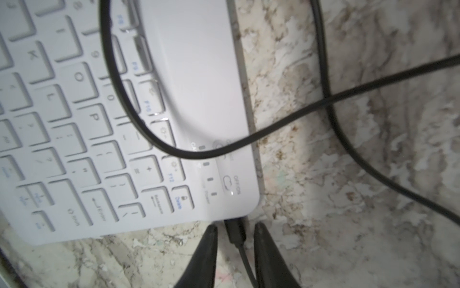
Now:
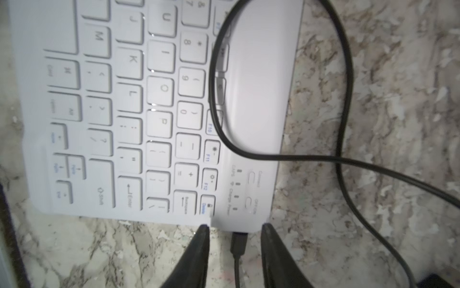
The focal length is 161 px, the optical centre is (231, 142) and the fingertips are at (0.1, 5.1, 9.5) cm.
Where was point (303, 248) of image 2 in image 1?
[297, 233]
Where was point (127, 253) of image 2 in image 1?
[110, 265]
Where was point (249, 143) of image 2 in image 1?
[204, 123]
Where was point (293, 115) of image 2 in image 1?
[243, 71]
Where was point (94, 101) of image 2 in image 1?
[21, 120]
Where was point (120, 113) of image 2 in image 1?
[51, 124]
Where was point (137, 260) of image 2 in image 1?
[121, 271]
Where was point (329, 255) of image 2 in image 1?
[333, 236]
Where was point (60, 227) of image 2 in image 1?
[42, 251]
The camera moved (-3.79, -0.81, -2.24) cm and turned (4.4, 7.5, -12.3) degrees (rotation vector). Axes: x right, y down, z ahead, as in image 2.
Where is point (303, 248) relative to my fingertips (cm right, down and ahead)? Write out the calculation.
Same point in image 1: (297, 233)
Lens distortion: small
Without the rotation = (297, 233) rotated by (-4.4, -7.5, 12.3) degrees = (254, 256)
Parallax in x = 254 - 303 = -49 px
Pixels from centre = 254 - 231 = 23 px
Depth = (focal length × move right - pixels from centre × move ahead) / parallax = (161 × (-3.79) - 23 × (-2.24)) / (-49) = (-610.19 - (-51.52)) / (-49) = -558.67 / (-49) = 11.4 cm
Right of the camera ≈ 5.1 cm
Down from the camera ≈ 7.0 cm
Offset = (right, down, depth) - fingertips = (5.1, 7.0, 11.4) - (0.1, 5.1, 9.5) = (5.0, 1.9, 1.9) cm
Between the fingers? no
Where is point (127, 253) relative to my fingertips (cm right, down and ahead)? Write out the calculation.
Same point in image 1: (110, 265)
Lens distortion: small
Without the rotation = (110, 265) rotated by (-4.4, -7.5, 12.3) degrees = (32, 267)
Parallax in x = 32 - 127 = -95 px
Pixels from centre = 32 - 231 = -199 px
Depth = (focal length × move right - pixels from centre × move ahead) / parallax = (161 × (-3.79) - (-199) × (-2.24)) / (-95) = (-610.19 - 445.76) / (-95) = -1055.95 / (-95) = 11.1 cm
Right of the camera ≈ -7.1 cm
Down from the camera ≈ 7.1 cm
Offset = (right, down, depth) - fingertips = (-7.1, 7.1, 11.1) - (0.1, 5.1, 9.5) = (-7.2, 2.0, 1.6) cm
Between the fingers? no
